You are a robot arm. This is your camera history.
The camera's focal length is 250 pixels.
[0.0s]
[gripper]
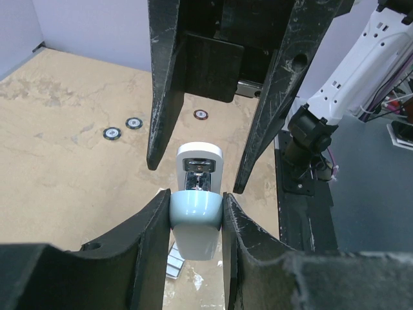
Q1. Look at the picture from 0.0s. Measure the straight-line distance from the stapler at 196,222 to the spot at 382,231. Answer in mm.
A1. Approximately 550 mm.

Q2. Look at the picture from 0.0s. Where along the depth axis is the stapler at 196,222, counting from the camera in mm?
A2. Approximately 124 mm.

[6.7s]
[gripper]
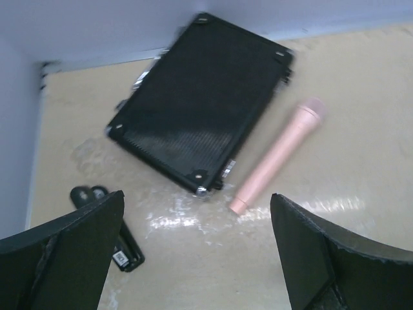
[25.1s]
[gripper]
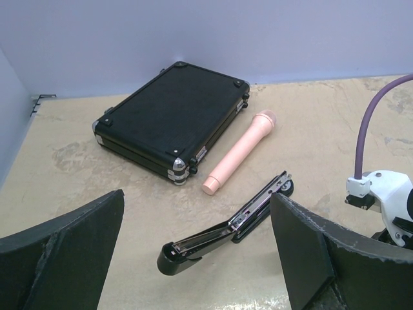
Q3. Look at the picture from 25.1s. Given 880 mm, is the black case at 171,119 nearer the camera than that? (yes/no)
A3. Yes.

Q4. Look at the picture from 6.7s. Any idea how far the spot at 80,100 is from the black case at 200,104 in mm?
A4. Approximately 267 mm.

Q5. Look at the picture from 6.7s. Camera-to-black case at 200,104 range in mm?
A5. Approximately 411 mm.

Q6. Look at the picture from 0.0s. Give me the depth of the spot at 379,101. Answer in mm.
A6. Approximately 752 mm.

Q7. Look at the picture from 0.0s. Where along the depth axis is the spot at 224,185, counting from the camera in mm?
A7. Approximately 533 mm.

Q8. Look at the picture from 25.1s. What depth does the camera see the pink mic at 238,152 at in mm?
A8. Approximately 471 mm.

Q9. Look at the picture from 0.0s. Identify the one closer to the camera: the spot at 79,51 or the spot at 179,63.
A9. The spot at 179,63.

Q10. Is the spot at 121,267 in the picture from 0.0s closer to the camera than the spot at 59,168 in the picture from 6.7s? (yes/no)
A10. Yes.

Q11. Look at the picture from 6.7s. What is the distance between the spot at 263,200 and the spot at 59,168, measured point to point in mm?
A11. Approximately 375 mm.

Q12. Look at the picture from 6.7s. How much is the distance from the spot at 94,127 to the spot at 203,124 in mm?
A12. Approximately 230 mm.

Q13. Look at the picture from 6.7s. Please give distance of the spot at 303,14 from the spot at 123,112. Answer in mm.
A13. Approximately 401 mm.

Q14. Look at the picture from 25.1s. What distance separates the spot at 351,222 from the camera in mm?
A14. Approximately 414 mm.

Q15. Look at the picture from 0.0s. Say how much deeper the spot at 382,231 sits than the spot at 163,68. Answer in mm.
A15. Approximately 374 mm.

